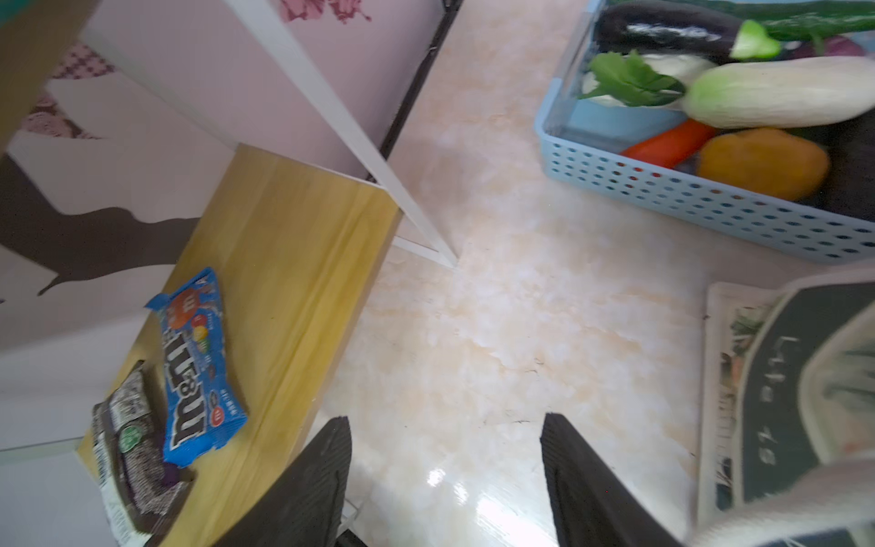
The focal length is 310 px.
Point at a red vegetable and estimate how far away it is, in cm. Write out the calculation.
Position in the image: (663, 151)
Endpoints: (664, 132), (679, 163)
Size in pixels = sqrt((679 - 664)^2 + (163 - 132)^2) = 34 px
Real size ≈ 3.2 cm
Distance from the camera = focal length * real size / size in pixels = 310 * 3.2 / 34 = 29.2 cm
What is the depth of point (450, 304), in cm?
36.5
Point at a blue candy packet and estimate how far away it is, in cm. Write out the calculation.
Position in the image: (205, 413)
Endpoints: (187, 282), (206, 451)
Size in pixels = sqrt((206 - 187)^2 + (451 - 282)^2) = 170 px
Real size ≈ 12.2 cm
Distance from the camera = focal length * real size / size in pixels = 310 * 12.2 / 170 = 22.2 cm
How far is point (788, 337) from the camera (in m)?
0.216
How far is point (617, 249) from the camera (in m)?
0.327
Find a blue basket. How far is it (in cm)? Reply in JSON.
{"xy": [603, 124], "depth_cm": 36.5}
